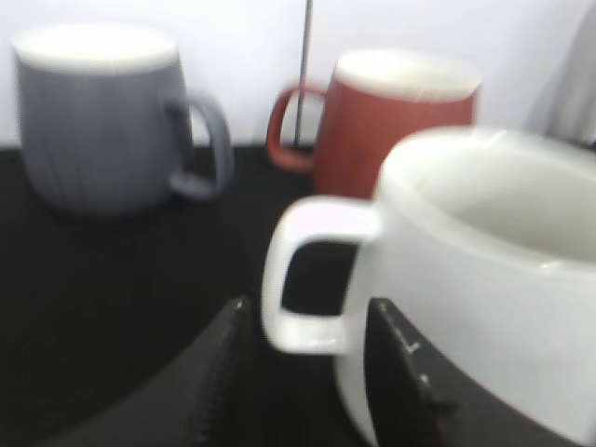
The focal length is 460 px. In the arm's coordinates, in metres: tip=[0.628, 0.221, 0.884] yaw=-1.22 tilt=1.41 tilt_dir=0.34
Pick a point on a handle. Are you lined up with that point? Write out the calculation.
Handle: pixel (308, 280)
Going straight down, the gripper lands: below the picture
Offset right in the picture: about 0.008 m
Offset up in the picture: about 0.086 m
Picture right, in the arm's axes = (cos(yaw), sin(yaw)) = (cos(-1.22), sin(-1.22)) = (0.344, -0.939)
Picture up, in the arm's axes = (-sin(yaw), cos(yaw)) = (0.939, 0.344)
Move = offset right * picture right + offset up * picture up = 0.008 * (0.344, -0.939) + 0.086 * (0.939, 0.344) = (0.084, 0.022) m
Target = tip + move = (0.628, 0.221) + (0.084, 0.022) = (0.712, 0.243) m
Length of the move = sqrt(0.084^2 + 0.022^2) = 0.087 m
Lined up (within 0.02 m)? 0.087 >= 0.02, so no
